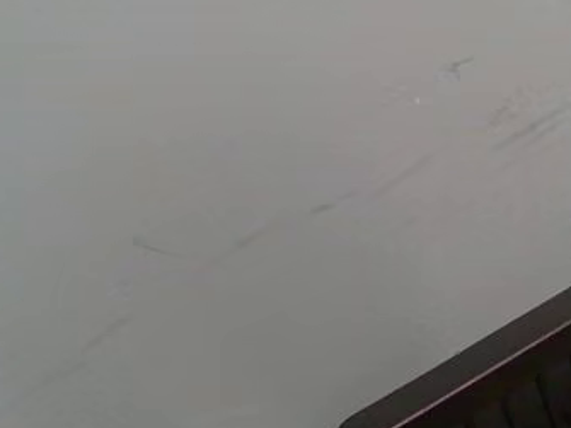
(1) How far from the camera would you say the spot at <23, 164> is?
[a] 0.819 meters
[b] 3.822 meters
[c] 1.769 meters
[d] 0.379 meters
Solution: d
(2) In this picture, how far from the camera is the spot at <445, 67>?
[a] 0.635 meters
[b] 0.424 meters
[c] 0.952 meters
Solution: b
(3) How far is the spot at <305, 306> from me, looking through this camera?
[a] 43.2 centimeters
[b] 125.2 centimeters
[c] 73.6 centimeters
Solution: a
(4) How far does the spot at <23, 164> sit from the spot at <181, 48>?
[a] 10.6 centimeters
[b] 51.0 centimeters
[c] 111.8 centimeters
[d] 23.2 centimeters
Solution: a
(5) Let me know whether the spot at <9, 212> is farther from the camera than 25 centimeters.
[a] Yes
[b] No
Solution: a
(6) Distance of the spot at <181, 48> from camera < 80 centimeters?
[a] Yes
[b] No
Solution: a
